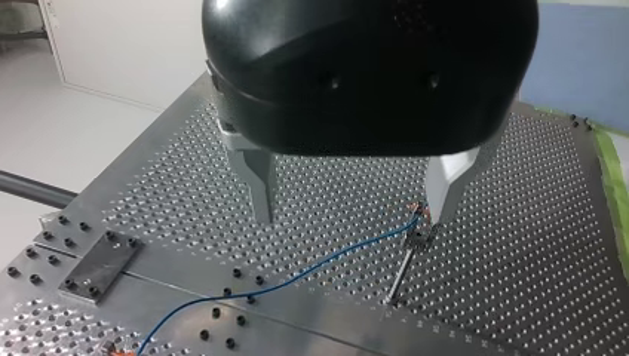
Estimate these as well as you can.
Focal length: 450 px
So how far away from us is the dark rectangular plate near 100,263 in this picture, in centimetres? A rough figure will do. The depth is 55 centimetres.
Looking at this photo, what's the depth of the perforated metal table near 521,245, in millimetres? I'd say 686 millimetres.
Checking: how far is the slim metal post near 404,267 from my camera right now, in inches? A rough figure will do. Around 21 inches.
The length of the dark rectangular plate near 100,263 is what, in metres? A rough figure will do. Best guess, 0.10 metres.
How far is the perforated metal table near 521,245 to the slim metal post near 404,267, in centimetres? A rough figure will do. It's about 26 centimetres.
